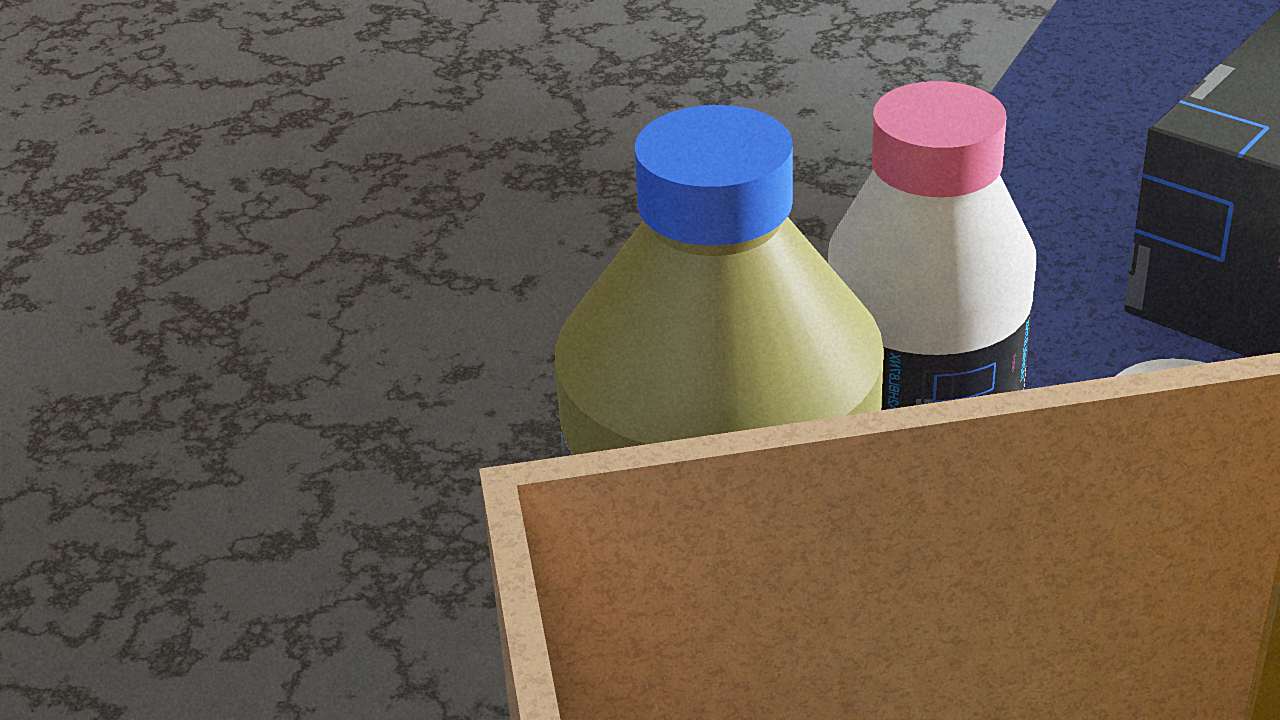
Query: Compute the depth of point [350, 164] in camera coordinates. (Unit: millimetres) Use a full sentence.
Result: By my estimate, point [350, 164] is 1964 mm from the camera.
Query: What is the depth value of point [201, 76] (millimetres)? Use a full sentence.
Result: Seen from the camera, point [201, 76] lies at a depth of 2128 mm.
Query: In this picture, how far from the camera is point [596, 627] (millimetres)? Use a full sentence.
Result: Point [596, 627] has a depth from the camera of 372 mm.
Query: Compute the depth of point [774, 352] in camera coordinates. (Unit: millimetres) Use a full sentence.
Result: From where the picture was taken, point [774, 352] is about 367 mm away.
Query: Which lies at a shorter distance from the camera: point [1099, 343] or point [715, 702]? Use a full sentence.
Result: The nearer to the camera, of point [1099, 343] and point [715, 702], is point [715, 702].
